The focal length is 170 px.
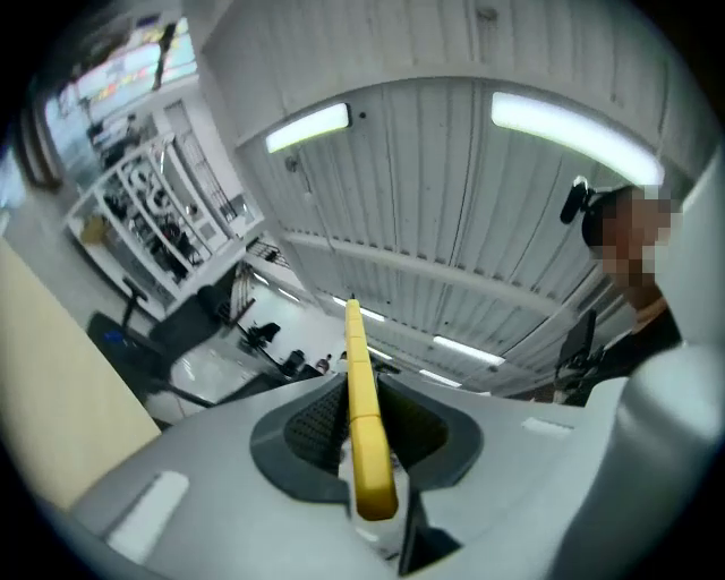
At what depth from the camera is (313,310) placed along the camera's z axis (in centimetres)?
572.3

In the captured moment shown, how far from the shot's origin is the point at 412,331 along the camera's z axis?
12.166ft

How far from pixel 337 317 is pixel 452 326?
368.6cm

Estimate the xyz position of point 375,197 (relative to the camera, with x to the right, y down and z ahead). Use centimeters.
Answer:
(16.5, -104.3, 181.9)

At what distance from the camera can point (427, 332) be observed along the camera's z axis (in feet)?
11.42

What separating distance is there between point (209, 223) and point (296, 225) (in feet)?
19.93

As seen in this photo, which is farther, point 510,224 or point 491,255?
point 491,255

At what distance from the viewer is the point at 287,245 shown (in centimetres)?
368.3

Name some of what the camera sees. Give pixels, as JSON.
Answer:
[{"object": "knife", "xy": [363, 409]}]

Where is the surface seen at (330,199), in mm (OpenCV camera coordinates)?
(-426, -1229, 2193)

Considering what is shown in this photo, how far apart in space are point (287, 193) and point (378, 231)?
67.83 inches

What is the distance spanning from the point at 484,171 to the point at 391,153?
833 mm

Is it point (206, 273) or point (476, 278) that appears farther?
point (206, 273)

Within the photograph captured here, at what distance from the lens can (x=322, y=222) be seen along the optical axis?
256.1cm

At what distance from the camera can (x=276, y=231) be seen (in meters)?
3.36

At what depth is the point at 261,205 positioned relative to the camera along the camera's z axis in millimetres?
2856

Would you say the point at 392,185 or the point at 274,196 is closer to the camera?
the point at 392,185

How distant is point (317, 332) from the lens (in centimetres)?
529.7
